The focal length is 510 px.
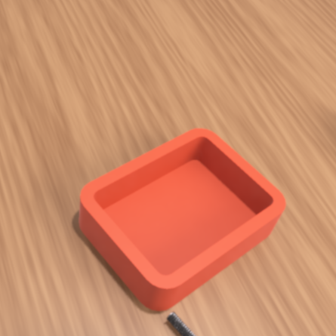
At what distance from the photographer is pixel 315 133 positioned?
0.387 meters

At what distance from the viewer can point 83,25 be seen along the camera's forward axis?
1.409 ft

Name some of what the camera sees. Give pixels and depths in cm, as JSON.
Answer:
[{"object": "tray", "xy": [178, 216], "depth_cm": 31.2}]

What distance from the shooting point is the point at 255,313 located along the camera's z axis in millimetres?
281

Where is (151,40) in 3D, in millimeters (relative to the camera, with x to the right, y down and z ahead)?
(-14, -107, 431)

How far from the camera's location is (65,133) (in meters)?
0.346

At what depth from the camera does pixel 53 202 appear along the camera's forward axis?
0.307 m

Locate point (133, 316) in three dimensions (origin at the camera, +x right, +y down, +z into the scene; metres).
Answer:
(-0.018, 0.079, 0.268)

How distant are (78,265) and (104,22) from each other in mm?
236

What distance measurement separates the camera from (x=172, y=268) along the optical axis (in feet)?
0.943

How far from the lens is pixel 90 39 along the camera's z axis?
1.376 feet

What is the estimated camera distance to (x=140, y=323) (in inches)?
10.47

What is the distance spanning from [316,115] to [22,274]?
25.3 centimetres

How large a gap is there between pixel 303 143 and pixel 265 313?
0.144m

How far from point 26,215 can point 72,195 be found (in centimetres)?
3.0
